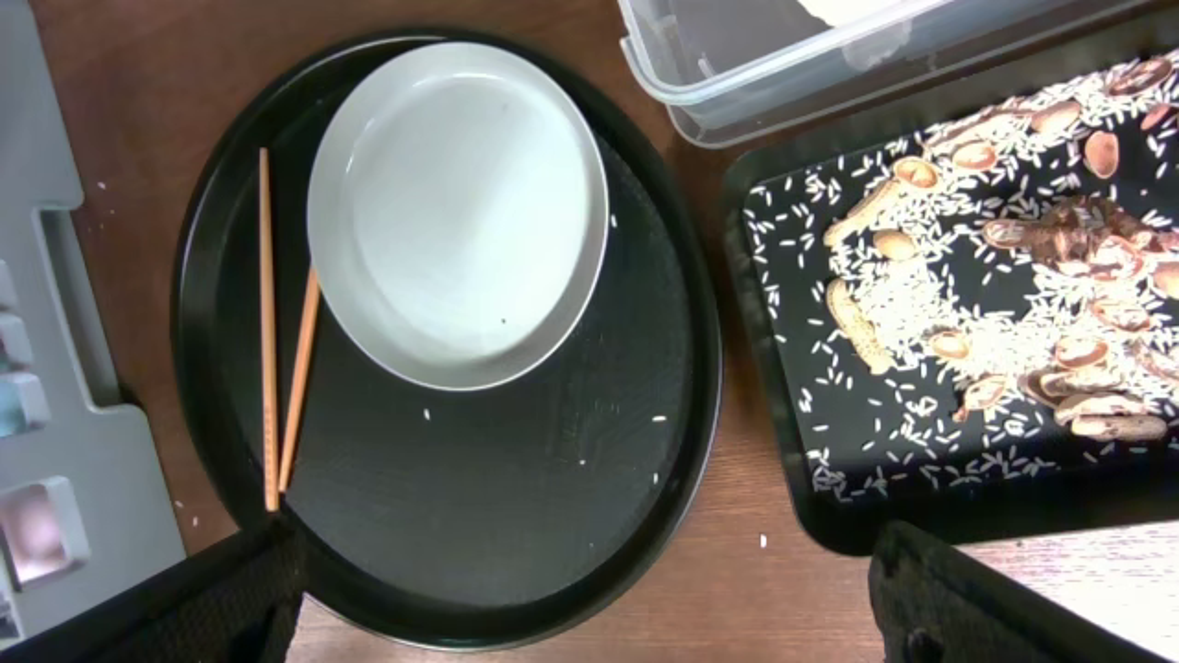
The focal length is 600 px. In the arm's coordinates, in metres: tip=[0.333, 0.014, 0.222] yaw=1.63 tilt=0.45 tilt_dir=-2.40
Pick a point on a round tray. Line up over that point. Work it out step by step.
Round tray: at (485, 505)
Where the gripper would land: (712, 369)
Error right in the image: about -0.135 m
Error up in the image: about -0.091 m
Image right, in the arm's axes = (cos(yaw), sin(yaw)) = (cos(1.63), sin(1.63)) = (-0.059, 0.998)
Image up, in the arm's axes = (-sin(yaw), cos(yaw)) = (-0.998, -0.059)
Move = error right * image right + error up * image up = -0.135 * (-0.059, 0.998) + (-0.091) * (-0.998, -0.059) = (0.099, -0.129) m
New position = tip + move = (0.333, 0.014) + (0.099, -0.129) = (0.432, -0.115) m
Distance to move = sqrt(0.099^2 + (-0.129)^2) = 0.163 m
Lined up before moving (within 0.02 m)? 0.163 >= 0.02, so no
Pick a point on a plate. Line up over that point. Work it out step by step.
Plate: at (461, 214)
Where the gripper would land: (712, 369)
Error right in the image: about -0.145 m
Error up in the image: about 0.082 m
Image right, in the arm's axes = (cos(yaw), sin(yaw)) = (cos(1.63), sin(1.63)) = (-0.059, 0.998)
Image up, in the arm's axes = (-sin(yaw), cos(yaw)) = (-0.998, -0.059)
Move = error right * image right + error up * image up = -0.145 * (-0.059, 0.998) + 0.082 * (-0.998, -0.059) = (-0.073, -0.150) m
New position = tip + move = (0.333, 0.014) + (-0.073, -0.150) = (0.260, -0.136) m
Distance to move = sqrt((-0.073)^2 + (-0.150)^2) = 0.167 m
Lined up before moving (within 0.02 m)? 0.167 >= 0.02, so no
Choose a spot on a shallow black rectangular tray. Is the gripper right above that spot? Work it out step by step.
Shallow black rectangular tray: at (1082, 498)
Where the gripper would land: (712, 369)
Error right in the image: about 0.157 m
Error up in the image: about -0.048 m
Image right, in the arm's axes = (cos(yaw), sin(yaw)) = (cos(1.63), sin(1.63)) = (-0.059, 0.998)
Image up, in the arm's axes = (-sin(yaw), cos(yaw)) = (-0.998, -0.059)
Move = error right * image right + error up * image up = 0.157 * (-0.059, 0.998) + (-0.048) * (-0.998, -0.059) = (0.039, 0.160) m
New position = tip + move = (0.333, 0.014) + (0.039, 0.160) = (0.372, 0.174) m
Distance to move = sqrt(0.039^2 + 0.160^2) = 0.165 m
Lined up (within 0.02 m)? 0.165 >= 0.02, so no
